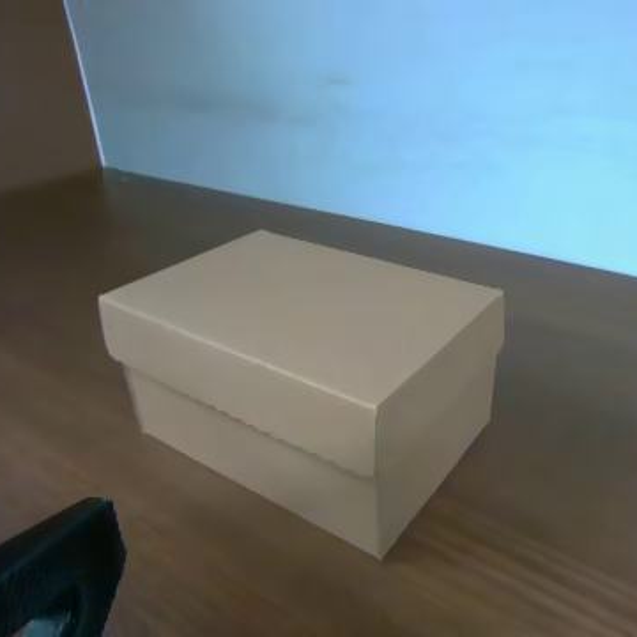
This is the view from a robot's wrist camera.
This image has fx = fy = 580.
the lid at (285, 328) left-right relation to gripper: left
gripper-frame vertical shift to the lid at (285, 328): 0.058m down
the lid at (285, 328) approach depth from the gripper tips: 0.197m
